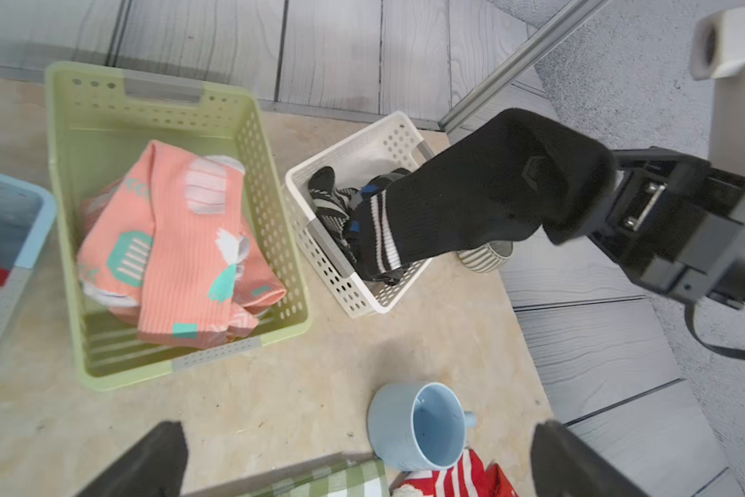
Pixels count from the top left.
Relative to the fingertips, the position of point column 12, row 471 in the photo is lower.
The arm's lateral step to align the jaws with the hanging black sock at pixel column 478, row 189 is 3.6 inches right.
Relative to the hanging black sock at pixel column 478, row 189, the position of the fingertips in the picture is lower.
